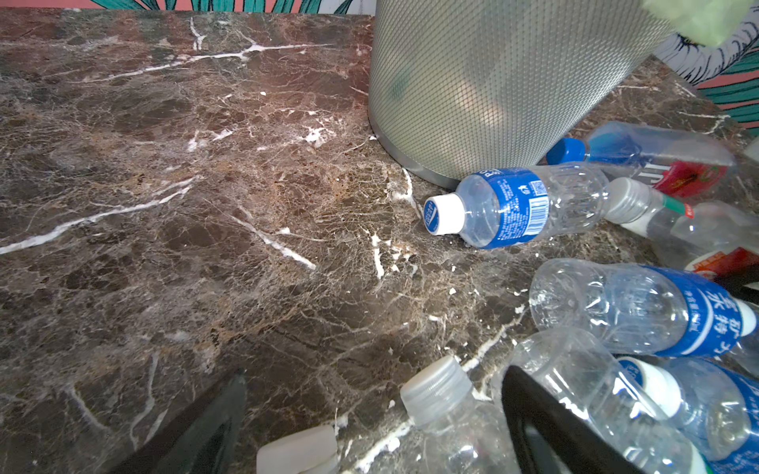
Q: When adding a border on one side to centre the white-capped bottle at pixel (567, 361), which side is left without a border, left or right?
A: left
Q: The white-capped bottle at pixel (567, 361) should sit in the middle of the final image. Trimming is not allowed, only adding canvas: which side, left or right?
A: right
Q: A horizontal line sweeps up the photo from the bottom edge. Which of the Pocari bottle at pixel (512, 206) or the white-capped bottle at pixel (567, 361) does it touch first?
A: the white-capped bottle
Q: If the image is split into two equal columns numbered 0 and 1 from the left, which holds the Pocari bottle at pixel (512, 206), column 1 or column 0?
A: column 1
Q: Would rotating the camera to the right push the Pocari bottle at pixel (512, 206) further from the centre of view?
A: no
